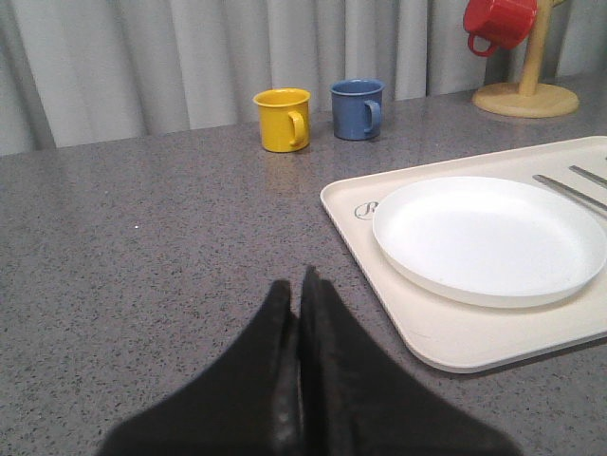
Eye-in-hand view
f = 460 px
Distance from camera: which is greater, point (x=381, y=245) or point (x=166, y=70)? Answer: point (x=166, y=70)
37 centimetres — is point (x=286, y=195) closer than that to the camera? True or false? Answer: False.
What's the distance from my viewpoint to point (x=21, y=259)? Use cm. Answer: 44.4
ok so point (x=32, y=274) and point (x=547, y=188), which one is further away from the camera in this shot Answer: point (x=547, y=188)
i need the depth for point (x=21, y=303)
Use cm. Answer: 38.6
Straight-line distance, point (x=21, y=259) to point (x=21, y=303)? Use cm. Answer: 7.3
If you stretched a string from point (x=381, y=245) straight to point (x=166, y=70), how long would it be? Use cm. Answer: 48.3
